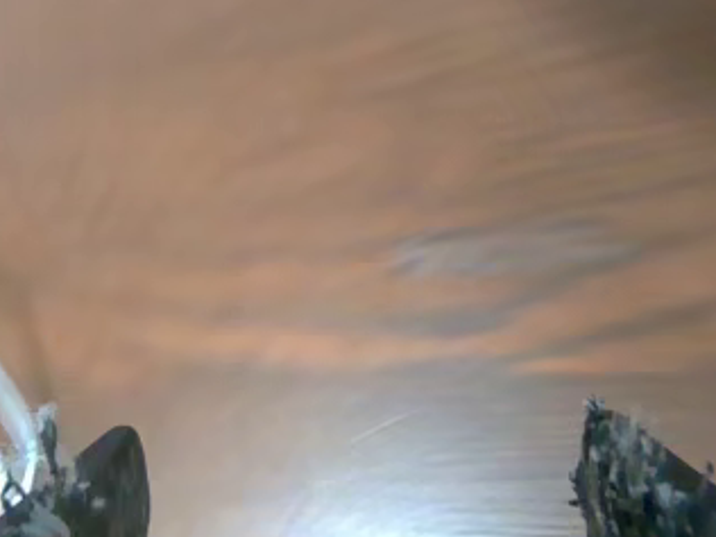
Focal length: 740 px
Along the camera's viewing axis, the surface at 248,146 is 0.31 metres out.
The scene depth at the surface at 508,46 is 0.28 metres.
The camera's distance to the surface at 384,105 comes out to 0.30 metres.
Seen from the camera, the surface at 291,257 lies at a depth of 0.30 metres.
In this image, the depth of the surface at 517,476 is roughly 0.27 metres.
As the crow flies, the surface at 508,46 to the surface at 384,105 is 0.05 metres.
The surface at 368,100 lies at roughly 0.30 metres from the camera.
